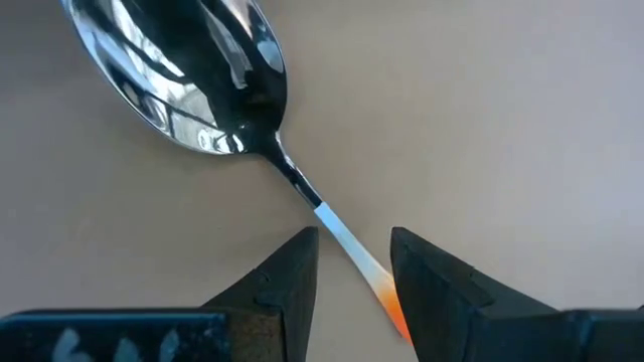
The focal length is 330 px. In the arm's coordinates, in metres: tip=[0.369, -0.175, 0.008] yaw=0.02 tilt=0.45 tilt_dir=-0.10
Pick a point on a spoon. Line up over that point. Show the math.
Spoon: pixel (201, 81)
Where the gripper would land: (322, 208)
Offset right in the picture ~ -0.039 m
Offset up in the picture ~ 0.051 m
Picture right, in the arm's axes = (cos(yaw), sin(yaw)) = (cos(0.02), sin(0.02)) = (1.000, 0.020)
Picture up, in the arm's axes = (-sin(yaw), cos(yaw)) = (-0.020, 1.000)
Move = offset right * picture right + offset up * picture up = -0.039 * (1.000, 0.020) + 0.051 * (-0.020, 1.000) = (-0.040, 0.050) m
New position = tip + move = (0.369, -0.175) + (-0.040, 0.050) = (0.329, -0.125) m
Length of the move = sqrt((-0.040)**2 + 0.050**2) = 0.064 m
Lined up before the move (within 0.02 m)? 0.064 >= 0.02, so no
